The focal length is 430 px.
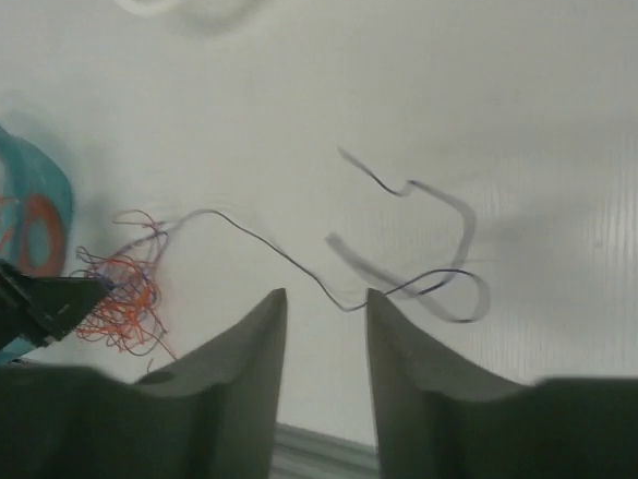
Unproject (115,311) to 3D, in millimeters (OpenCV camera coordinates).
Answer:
(-253, 89, 530)

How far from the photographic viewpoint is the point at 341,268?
37.7cm

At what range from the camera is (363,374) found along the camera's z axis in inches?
14.84

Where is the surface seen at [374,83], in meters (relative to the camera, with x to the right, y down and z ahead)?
(0.045, -0.126, 0.343)

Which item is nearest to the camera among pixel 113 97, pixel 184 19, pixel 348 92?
pixel 348 92

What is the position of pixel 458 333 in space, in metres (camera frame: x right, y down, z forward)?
(0.110, 0.073, 0.330)

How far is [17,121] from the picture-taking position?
612 millimetres

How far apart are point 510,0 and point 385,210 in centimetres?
16.9

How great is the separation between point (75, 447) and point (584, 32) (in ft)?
1.11

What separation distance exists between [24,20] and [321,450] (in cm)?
65.5

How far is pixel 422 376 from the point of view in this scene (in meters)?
0.07

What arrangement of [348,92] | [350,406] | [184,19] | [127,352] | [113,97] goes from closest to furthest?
[348,92] → [350,406] → [184,19] → [113,97] → [127,352]

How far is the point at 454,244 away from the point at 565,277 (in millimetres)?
79

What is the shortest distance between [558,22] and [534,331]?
0.21 meters

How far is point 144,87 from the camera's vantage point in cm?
47.6

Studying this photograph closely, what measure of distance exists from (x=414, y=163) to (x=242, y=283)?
0.21 metres

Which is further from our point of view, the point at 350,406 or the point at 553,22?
the point at 350,406

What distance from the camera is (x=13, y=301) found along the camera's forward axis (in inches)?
16.19

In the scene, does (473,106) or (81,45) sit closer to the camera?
(473,106)

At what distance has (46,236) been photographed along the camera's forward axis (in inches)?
22.89

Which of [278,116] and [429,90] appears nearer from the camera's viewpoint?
[429,90]

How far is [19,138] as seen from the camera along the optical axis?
1.913 feet

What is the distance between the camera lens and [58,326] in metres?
0.43
